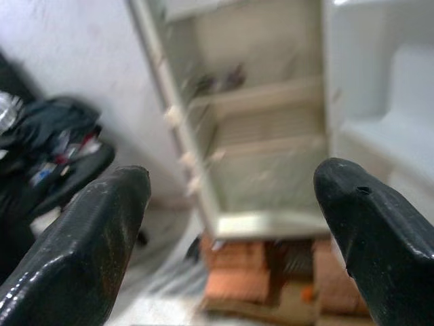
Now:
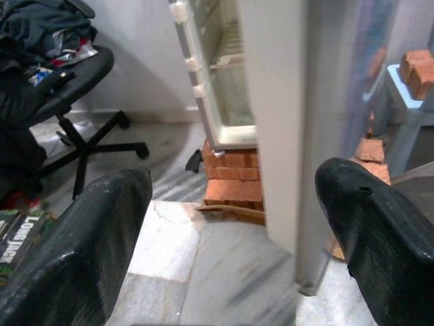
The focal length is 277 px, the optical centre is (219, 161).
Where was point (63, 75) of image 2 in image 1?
[63, 172]
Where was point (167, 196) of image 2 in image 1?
[166, 289]
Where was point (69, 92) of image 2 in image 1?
[69, 186]
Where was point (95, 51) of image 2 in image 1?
[97, 149]
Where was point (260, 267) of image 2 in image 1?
out of view
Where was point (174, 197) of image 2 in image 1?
[174, 290]
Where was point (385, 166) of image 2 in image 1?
hidden
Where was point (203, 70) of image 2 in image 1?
[197, 165]
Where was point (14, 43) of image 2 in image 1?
[22, 145]
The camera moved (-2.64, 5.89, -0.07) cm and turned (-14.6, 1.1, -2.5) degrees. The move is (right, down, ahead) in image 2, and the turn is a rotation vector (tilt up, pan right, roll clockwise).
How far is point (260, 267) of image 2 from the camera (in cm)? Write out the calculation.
Match in image 1: out of view, so can't triangulate
Depth by eye ≈ 82.4 cm
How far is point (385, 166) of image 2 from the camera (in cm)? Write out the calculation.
Match in image 1: hidden, so can't triangulate
Depth by eye ≈ 76.2 cm
